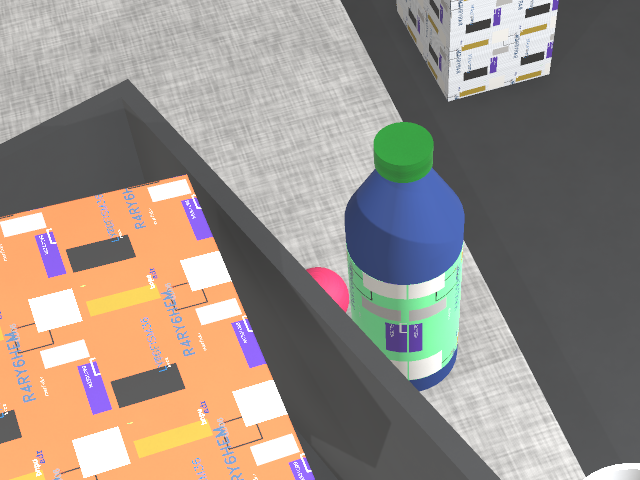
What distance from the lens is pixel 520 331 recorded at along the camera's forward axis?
1.68 metres

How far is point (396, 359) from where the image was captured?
0.65 meters

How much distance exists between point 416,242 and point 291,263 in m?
0.08

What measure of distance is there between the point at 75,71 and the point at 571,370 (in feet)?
3.24

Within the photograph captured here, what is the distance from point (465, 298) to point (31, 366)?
332 mm

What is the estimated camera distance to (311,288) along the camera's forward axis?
0.52m

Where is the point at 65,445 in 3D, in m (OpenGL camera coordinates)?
(-0.104, -0.084, -0.452)

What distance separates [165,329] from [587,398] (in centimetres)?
121.1

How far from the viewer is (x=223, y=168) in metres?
0.81

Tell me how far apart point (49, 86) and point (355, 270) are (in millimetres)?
380

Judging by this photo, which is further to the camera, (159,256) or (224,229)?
(224,229)

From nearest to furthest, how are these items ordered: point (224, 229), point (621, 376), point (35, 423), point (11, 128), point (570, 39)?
point (35, 423) → point (224, 229) → point (11, 128) → point (621, 376) → point (570, 39)

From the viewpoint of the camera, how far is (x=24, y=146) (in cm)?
59.4

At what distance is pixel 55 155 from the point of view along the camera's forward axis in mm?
611

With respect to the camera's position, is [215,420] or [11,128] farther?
[11,128]

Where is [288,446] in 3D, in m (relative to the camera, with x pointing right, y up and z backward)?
(-0.013, -0.087, -0.467)

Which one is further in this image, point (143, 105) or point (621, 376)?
point (621, 376)

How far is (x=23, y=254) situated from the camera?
49.8cm

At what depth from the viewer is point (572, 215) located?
5.936 ft

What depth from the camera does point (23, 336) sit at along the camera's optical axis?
0.48m

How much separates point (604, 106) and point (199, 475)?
1638mm

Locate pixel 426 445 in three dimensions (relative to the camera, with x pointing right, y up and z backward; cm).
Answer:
(4.6, -8.9, -47.8)

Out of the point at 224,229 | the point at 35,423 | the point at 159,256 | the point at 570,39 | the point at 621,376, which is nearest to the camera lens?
the point at 35,423
